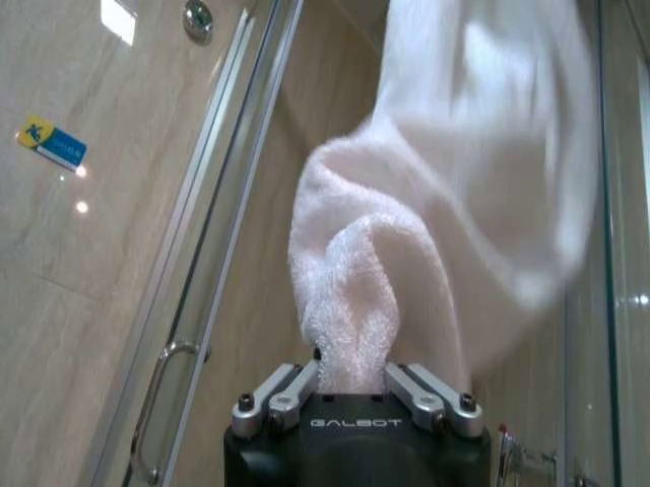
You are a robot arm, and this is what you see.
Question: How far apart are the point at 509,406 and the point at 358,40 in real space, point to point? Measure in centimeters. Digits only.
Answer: 123.0

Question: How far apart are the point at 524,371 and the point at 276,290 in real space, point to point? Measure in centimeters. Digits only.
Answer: 75.8

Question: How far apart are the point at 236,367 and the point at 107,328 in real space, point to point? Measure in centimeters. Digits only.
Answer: 34.0

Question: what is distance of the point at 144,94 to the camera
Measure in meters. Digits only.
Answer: 0.943

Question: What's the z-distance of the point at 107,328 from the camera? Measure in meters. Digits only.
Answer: 0.816

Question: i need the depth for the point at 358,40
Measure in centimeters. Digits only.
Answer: 148.3

